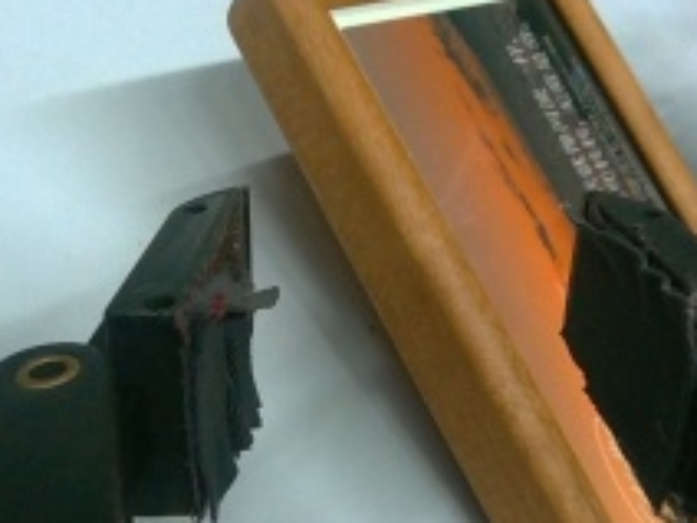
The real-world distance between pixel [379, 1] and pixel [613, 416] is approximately 11.6 cm.
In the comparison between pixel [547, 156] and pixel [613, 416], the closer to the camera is pixel [613, 416].
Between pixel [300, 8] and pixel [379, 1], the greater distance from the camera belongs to pixel [379, 1].
